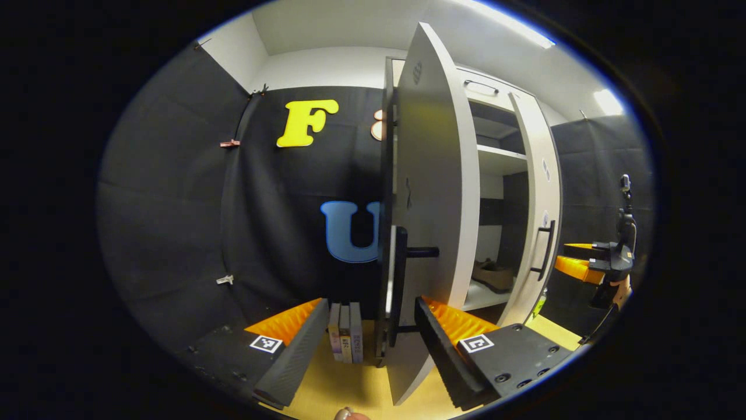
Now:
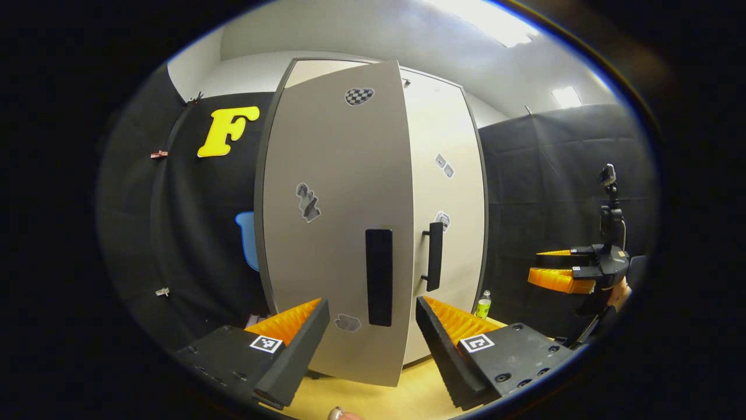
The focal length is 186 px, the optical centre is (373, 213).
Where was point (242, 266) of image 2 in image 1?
[322, 254]
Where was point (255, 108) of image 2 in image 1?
[333, 102]
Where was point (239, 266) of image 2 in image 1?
[318, 254]
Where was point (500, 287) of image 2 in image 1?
[552, 289]
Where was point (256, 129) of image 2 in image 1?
[338, 122]
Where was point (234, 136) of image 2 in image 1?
[316, 128]
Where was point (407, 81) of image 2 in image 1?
[495, 90]
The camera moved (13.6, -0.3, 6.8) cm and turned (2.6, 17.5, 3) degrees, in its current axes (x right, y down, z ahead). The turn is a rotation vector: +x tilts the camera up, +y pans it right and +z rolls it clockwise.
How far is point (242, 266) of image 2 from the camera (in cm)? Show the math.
Same point in image 1: (322, 254)
Lens distortion: too large to triangulate
Depth ≈ 71.3 cm
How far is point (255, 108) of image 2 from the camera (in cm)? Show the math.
Same point in image 1: (333, 102)
Lens distortion: too large to triangulate
Depth ≈ 73.2 cm
